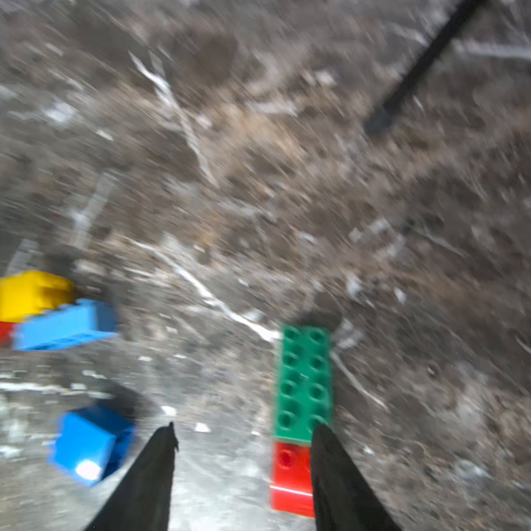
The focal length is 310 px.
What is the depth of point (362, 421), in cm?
19.9
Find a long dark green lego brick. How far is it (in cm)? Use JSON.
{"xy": [303, 405], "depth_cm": 17.5}
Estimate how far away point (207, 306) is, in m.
0.238
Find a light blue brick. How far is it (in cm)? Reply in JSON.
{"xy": [83, 322], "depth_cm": 22.2}
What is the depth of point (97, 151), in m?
0.293
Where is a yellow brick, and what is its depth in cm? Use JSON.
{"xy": [25, 294], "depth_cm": 23.8}
